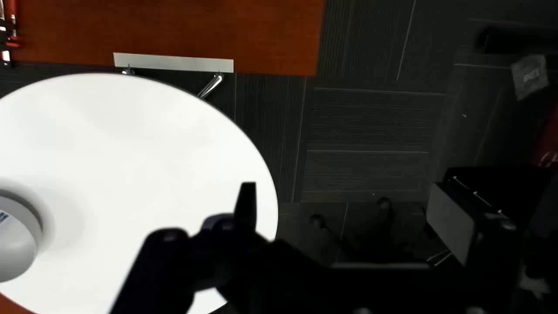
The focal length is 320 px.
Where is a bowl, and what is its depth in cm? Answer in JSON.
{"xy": [19, 250], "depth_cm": 60.9}
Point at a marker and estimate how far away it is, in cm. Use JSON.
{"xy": [3, 216], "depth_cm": 59.6}
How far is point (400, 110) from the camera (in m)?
1.767
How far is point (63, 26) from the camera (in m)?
1.165
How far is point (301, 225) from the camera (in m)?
1.998
